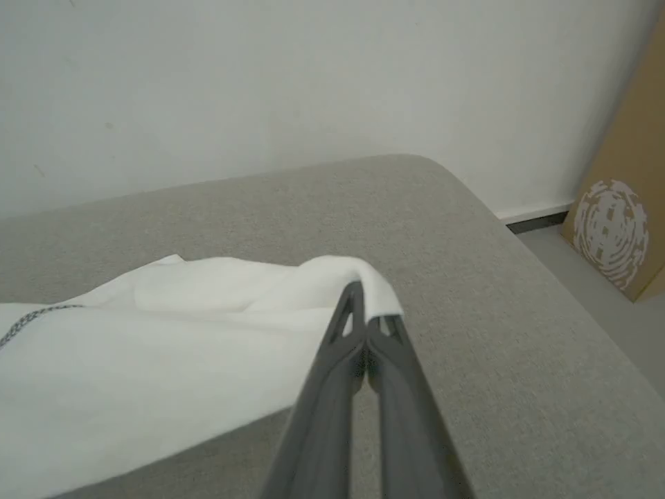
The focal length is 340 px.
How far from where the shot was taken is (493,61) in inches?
22.32

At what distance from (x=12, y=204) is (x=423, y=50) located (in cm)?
70.7

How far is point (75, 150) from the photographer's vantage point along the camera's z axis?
549mm

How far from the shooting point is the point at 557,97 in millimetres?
639

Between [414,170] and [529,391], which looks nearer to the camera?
[529,391]

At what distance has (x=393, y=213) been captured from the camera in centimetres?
38.5

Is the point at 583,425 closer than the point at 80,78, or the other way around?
the point at 583,425

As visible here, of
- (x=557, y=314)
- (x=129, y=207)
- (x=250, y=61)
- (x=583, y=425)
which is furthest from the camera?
(x=250, y=61)

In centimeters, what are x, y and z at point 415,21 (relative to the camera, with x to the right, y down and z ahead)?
(12.5, -34.7, 50.7)

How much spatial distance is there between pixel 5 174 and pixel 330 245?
0.550m

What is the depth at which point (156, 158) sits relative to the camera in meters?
0.581

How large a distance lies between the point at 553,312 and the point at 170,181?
59.7cm

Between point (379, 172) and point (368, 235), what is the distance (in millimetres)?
148

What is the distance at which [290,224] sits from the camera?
37.6 cm

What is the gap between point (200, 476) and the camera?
202mm

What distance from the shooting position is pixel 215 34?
478 millimetres

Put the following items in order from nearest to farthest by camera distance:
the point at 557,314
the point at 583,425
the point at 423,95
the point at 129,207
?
the point at 583,425
the point at 557,314
the point at 129,207
the point at 423,95

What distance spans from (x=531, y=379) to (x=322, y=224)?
241mm

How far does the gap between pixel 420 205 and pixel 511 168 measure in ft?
1.569

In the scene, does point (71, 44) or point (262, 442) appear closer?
point (262, 442)

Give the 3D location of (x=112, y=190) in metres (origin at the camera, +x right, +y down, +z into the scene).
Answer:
(-0.364, -0.098, 0.601)

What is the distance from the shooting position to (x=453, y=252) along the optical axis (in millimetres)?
329

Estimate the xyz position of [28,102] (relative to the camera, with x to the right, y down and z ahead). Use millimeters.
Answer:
(-416, -202, 493)
